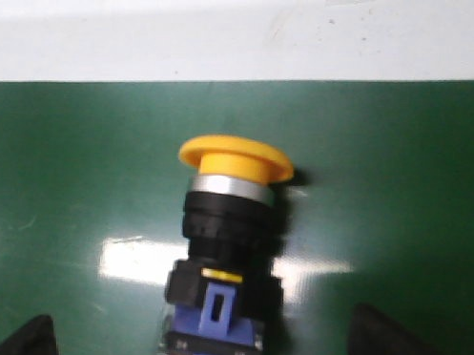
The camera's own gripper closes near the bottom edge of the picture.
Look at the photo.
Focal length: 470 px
The button at pixel (225,277) closer than 2in to the fingertips? Answer yes or no.
=> Yes.
